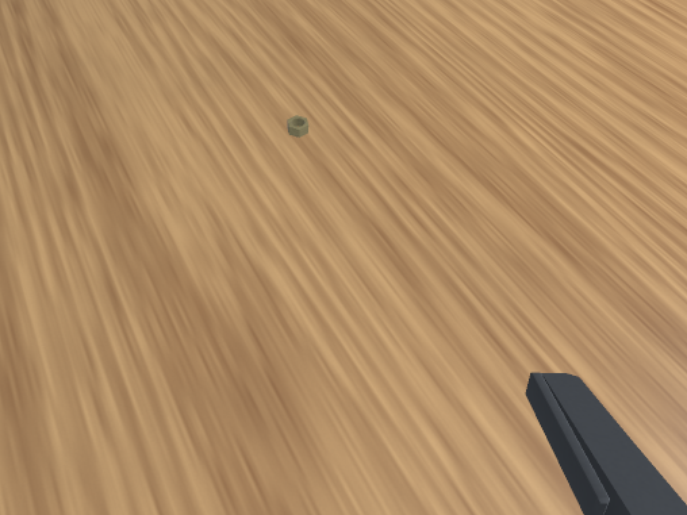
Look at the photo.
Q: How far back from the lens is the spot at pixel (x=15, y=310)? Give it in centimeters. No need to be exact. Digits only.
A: 19
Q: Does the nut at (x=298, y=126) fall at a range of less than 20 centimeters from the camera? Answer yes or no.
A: No
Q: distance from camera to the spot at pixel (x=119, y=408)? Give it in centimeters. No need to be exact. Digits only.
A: 17
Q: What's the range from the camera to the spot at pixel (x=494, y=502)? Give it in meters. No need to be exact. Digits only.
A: 0.17
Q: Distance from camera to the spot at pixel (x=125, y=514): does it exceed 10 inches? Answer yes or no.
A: No
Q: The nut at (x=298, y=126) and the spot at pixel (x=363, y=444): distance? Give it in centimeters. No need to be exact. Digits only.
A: 16
